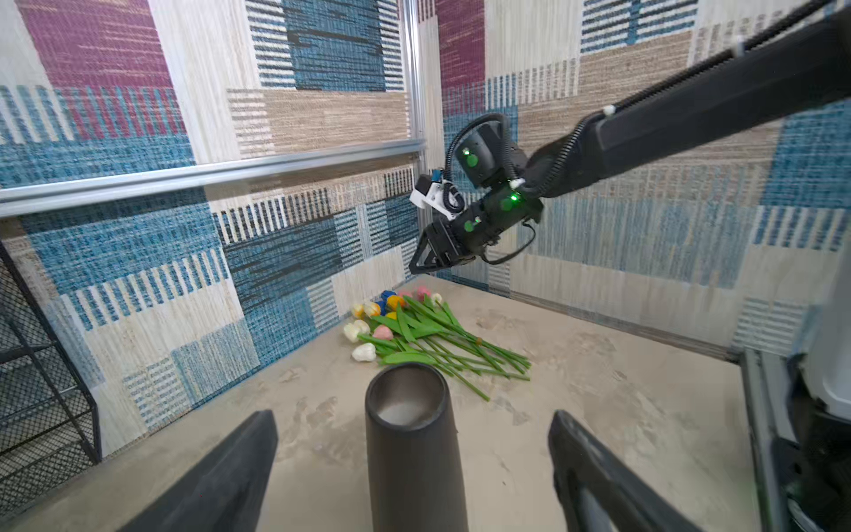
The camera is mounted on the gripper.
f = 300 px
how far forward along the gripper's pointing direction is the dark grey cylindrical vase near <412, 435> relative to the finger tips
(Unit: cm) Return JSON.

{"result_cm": 7.5}

